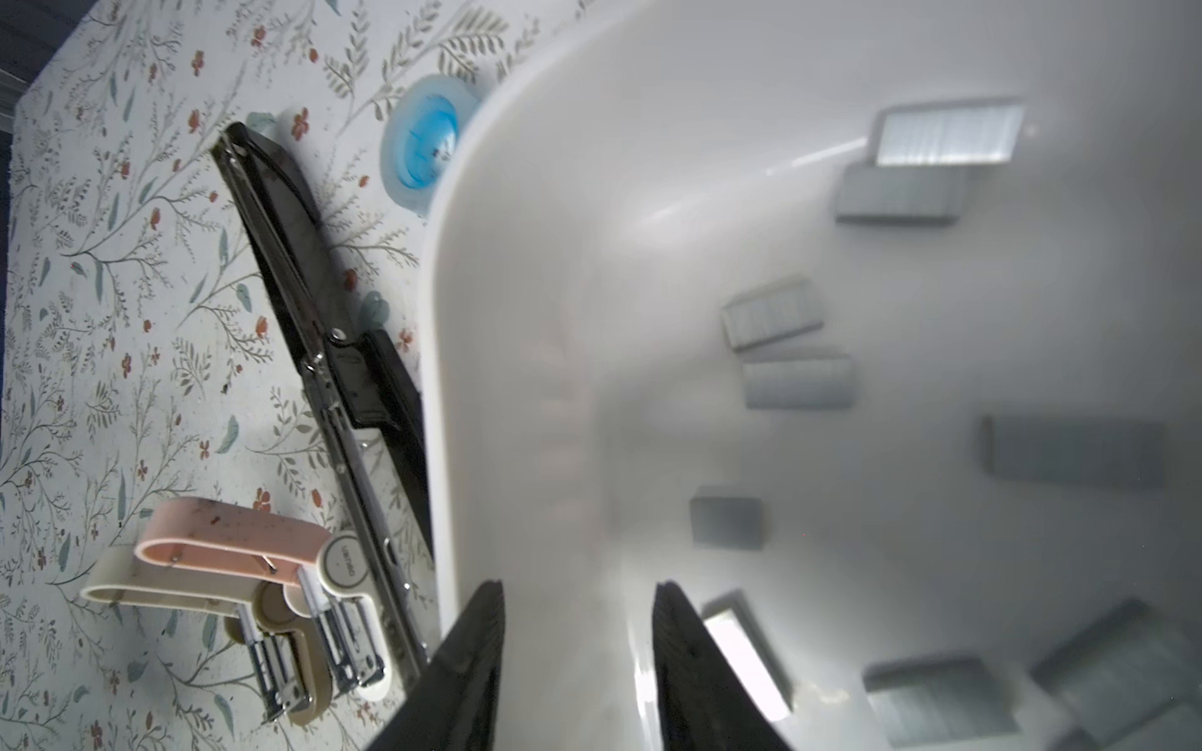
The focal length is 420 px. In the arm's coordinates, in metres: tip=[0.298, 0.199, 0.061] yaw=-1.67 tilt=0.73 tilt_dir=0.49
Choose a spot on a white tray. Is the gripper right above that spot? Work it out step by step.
White tray: pixel (437, 363)
Where the gripper would land: (641, 545)
Offset right in the picture: about -0.029 m
Offset up in the picture: about 0.051 m
Picture right, in the arm's axes = (cos(yaw), sin(yaw)) = (cos(-1.67), sin(-1.67)) = (-0.099, -0.995)
Picture up, in the arm's axes = (-sin(yaw), cos(yaw)) = (0.995, -0.099)
Move = offset right * picture right + offset up * picture up = -0.029 * (-0.099, -0.995) + 0.051 * (0.995, -0.099) = (0.054, 0.024) m
New position = tip + move = (0.298, 0.199) + (0.054, 0.024) = (0.352, 0.223) m
Distance to move = sqrt(0.054^2 + 0.024^2) = 0.059 m
Lined up (within 0.02 m)? 0.059 >= 0.02, so no
